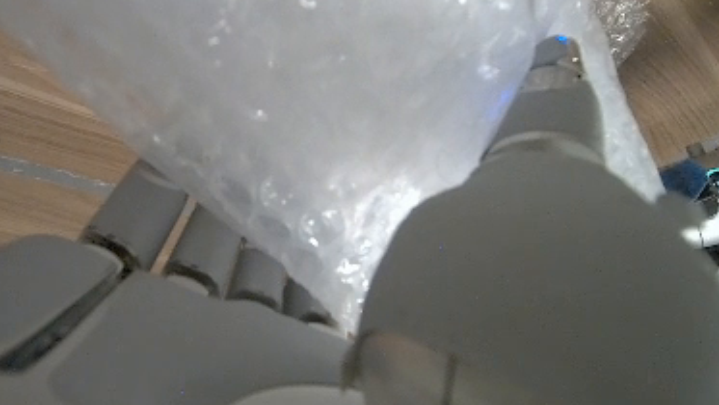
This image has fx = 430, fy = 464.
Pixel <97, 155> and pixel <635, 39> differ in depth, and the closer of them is pixel <97, 155>.
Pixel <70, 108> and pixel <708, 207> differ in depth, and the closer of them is pixel <70, 108>.
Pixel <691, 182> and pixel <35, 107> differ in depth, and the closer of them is pixel <35, 107>.
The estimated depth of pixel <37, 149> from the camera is 291 mm.
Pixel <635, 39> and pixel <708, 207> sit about 132 mm from each other.
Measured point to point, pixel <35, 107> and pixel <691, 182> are 437 mm apart.
